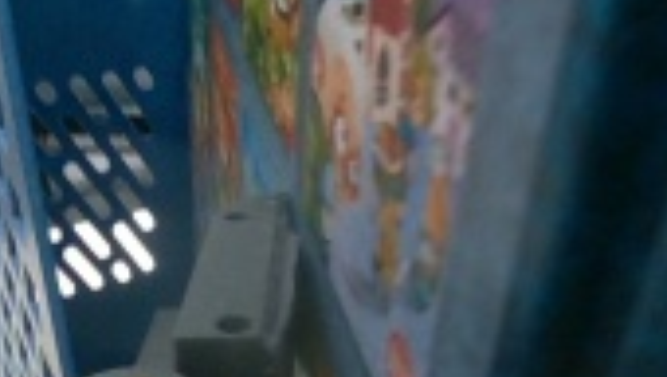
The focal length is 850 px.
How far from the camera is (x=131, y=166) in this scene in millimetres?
282

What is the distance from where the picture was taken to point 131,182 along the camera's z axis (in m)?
0.285

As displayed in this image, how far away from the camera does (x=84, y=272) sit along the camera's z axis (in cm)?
29.4

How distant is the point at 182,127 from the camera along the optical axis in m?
0.283

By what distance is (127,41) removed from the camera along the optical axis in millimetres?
264

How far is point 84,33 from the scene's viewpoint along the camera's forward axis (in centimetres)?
25.8

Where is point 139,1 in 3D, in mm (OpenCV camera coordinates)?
(-60, -57, 261)

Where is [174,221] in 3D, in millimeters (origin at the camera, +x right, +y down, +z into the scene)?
(-56, 12, 297)

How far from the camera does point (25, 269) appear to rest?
0.584 ft

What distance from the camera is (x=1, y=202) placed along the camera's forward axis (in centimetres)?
18.6

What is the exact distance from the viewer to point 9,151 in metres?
0.168
